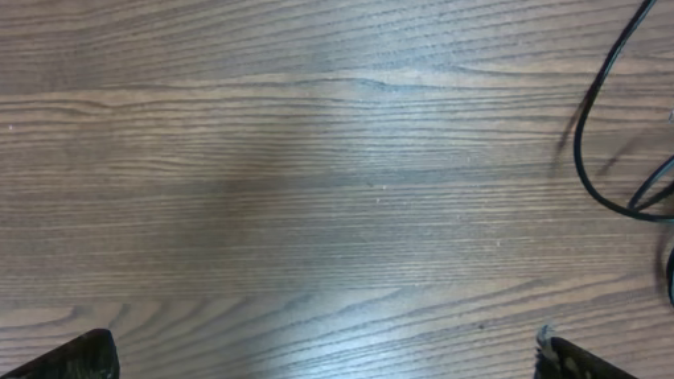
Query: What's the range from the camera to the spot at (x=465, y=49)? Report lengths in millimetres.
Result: Close to 306 mm.
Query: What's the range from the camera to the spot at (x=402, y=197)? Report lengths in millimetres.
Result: Close to 320 mm.
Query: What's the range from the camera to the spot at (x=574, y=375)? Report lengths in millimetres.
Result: Close to 81 mm.
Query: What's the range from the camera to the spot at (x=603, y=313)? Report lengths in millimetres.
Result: Close to 338 mm.
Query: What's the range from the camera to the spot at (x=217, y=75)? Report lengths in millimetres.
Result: Close to 304 mm.
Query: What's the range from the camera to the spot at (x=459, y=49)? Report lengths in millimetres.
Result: Close to 306 mm.
